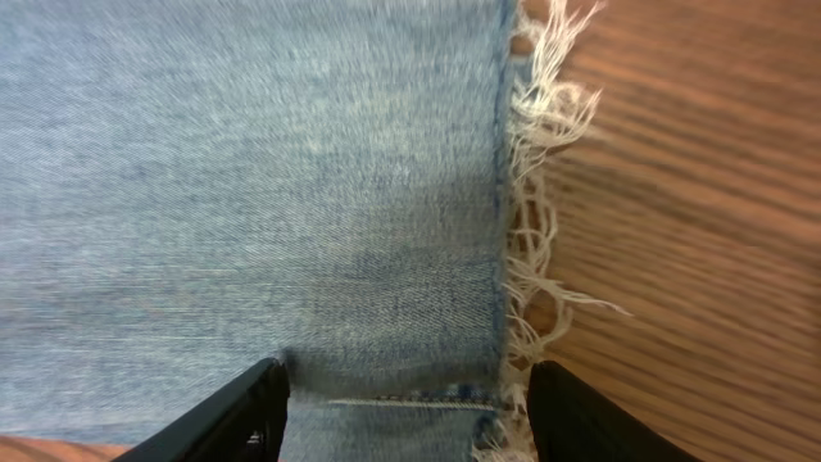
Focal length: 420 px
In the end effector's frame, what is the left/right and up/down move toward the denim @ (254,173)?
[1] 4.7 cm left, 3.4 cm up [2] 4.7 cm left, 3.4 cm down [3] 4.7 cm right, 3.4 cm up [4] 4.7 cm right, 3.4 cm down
1
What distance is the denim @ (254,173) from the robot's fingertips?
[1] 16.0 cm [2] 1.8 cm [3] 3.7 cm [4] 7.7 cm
4
